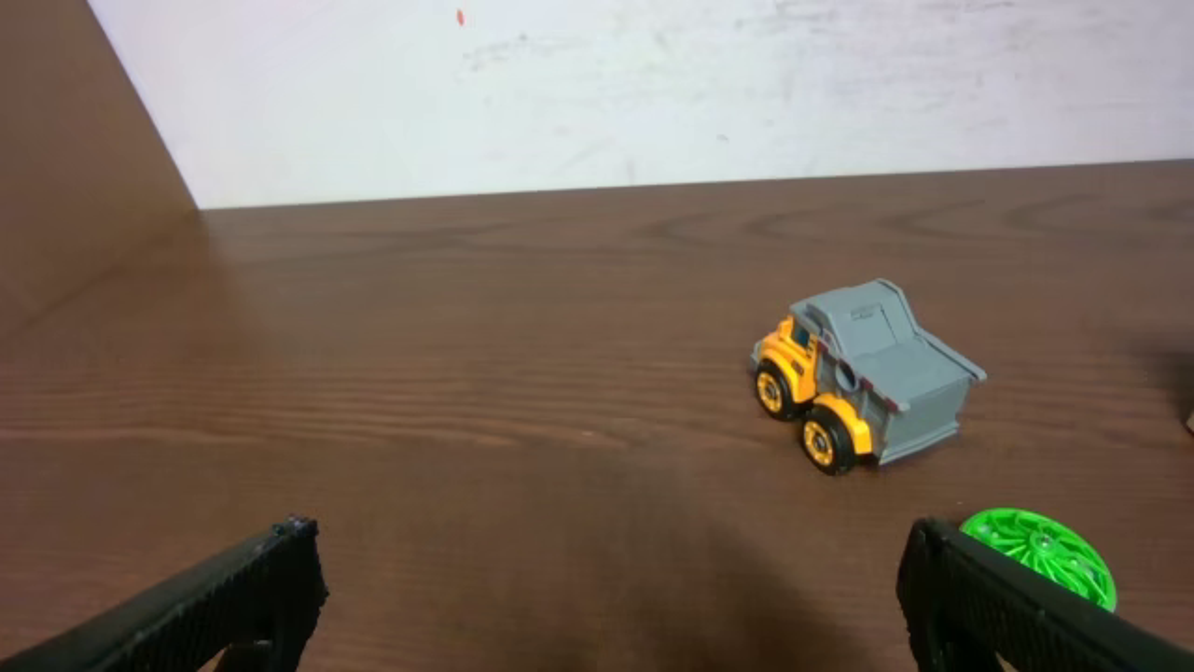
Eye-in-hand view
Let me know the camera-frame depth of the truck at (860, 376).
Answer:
10 inches.
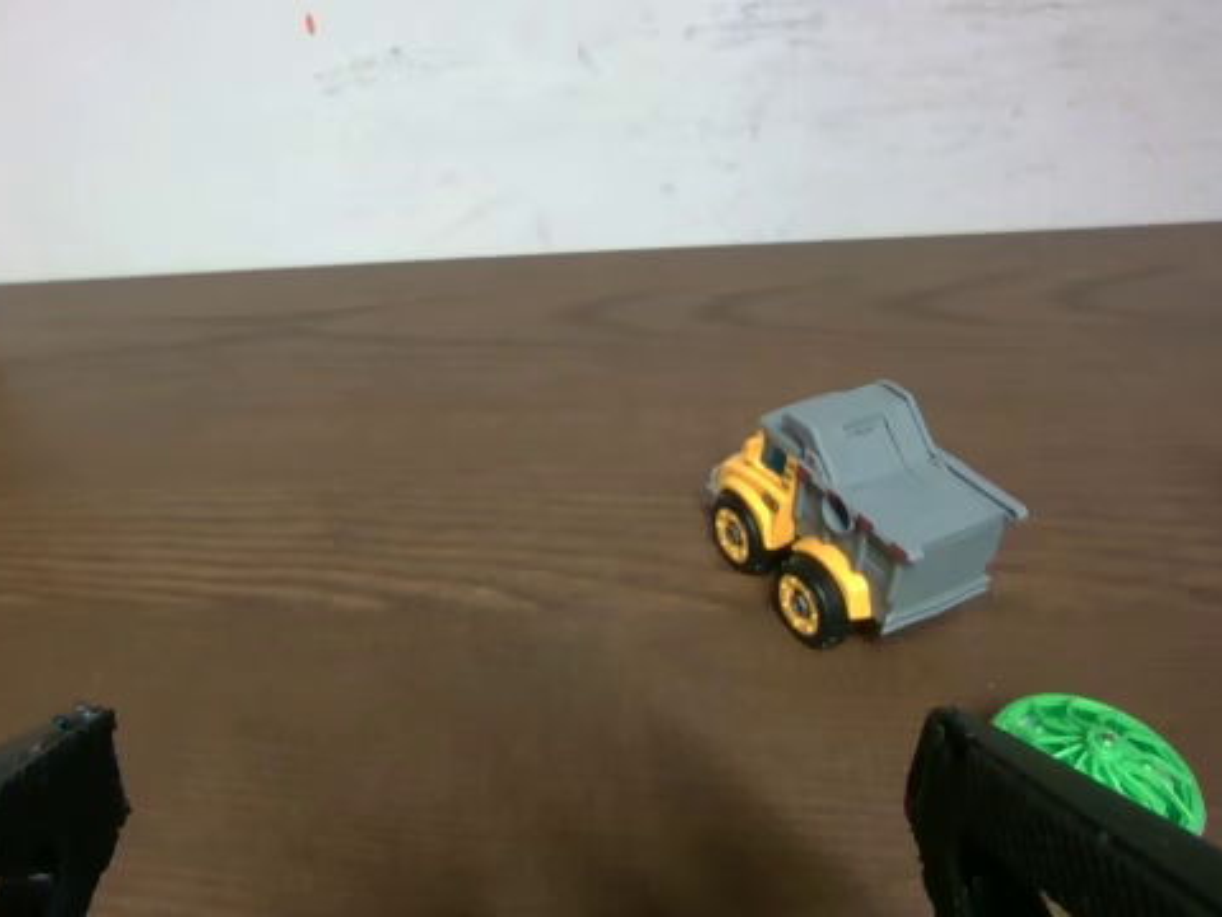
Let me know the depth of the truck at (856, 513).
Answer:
10 inches.
